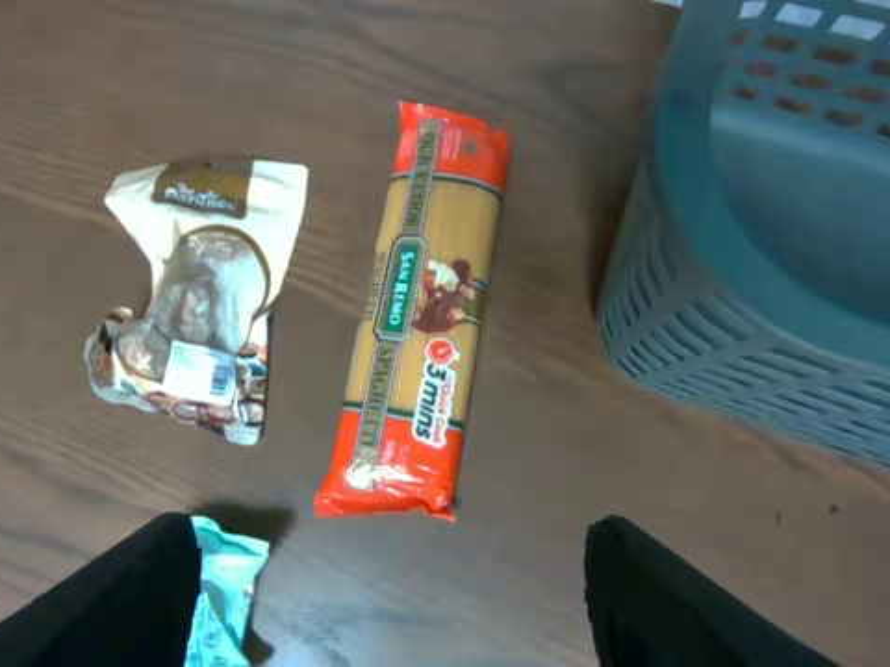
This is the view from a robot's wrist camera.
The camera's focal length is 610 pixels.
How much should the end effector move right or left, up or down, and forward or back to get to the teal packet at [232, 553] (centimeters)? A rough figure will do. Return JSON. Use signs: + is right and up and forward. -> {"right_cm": -10, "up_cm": -22, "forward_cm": 21}
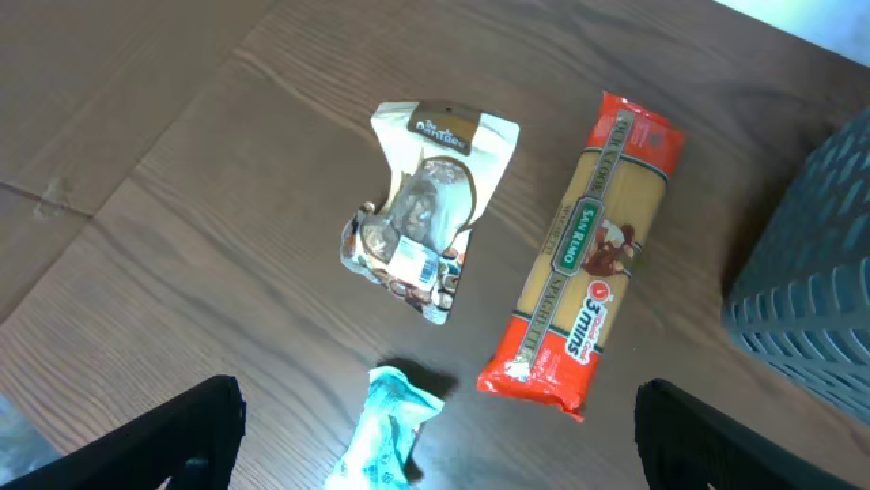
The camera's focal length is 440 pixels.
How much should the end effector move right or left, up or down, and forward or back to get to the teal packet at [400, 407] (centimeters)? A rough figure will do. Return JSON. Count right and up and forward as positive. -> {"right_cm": -3, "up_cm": -22, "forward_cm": 21}
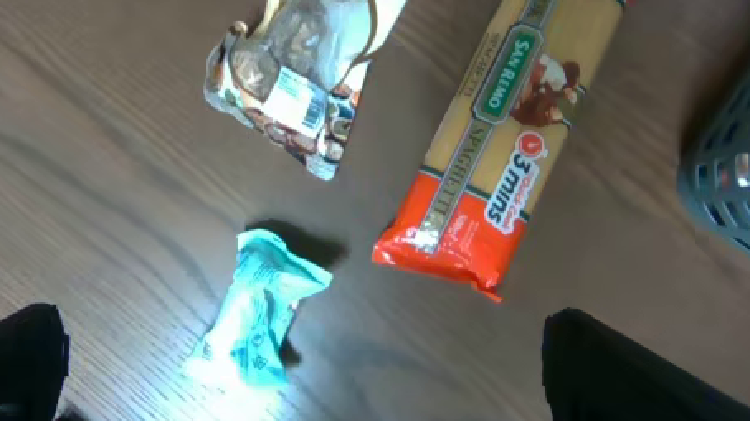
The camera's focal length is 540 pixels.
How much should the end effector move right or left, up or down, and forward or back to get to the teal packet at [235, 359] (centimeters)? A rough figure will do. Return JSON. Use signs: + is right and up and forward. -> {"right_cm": -5, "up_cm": -23, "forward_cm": 20}
